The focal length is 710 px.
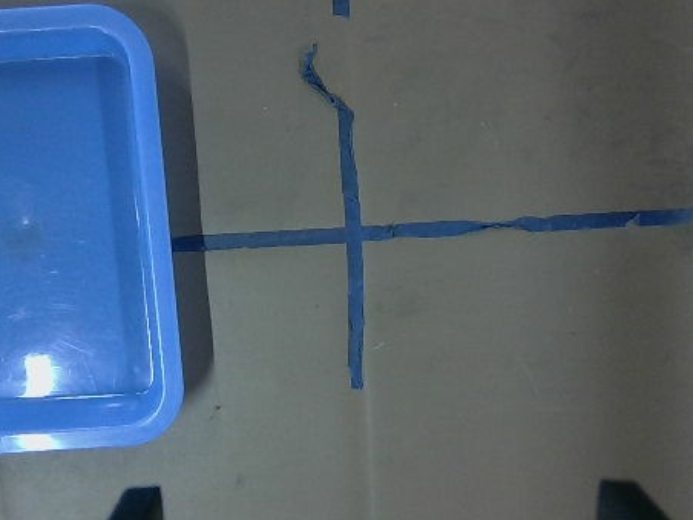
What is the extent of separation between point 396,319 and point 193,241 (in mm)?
138

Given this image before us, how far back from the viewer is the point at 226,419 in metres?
0.463

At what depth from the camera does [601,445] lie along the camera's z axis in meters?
0.476

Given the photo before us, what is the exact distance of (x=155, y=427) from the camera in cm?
43.0

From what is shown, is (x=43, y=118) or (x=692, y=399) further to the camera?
(x=692, y=399)

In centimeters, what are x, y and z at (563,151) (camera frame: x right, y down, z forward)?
(13.5, -6.8, 44.8)

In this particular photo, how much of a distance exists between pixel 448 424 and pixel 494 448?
35 mm

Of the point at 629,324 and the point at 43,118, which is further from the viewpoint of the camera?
the point at 629,324

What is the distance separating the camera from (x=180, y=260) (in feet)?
1.468

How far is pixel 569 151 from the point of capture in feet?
1.470

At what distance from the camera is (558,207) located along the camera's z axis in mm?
453

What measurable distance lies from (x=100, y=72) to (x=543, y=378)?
34.0 centimetres

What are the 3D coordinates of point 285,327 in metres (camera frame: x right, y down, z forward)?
(-0.039, 0.043, 0.457)

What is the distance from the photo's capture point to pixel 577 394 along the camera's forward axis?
47.1 centimetres

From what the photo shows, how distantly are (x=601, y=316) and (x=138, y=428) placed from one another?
29.9 cm

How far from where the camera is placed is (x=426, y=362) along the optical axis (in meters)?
0.464

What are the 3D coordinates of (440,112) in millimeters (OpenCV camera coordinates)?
(58, -91, 441)

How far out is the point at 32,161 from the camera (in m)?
0.434

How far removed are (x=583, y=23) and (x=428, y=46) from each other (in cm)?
9.6

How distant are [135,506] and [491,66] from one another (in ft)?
1.211

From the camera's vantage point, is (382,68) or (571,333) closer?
(382,68)
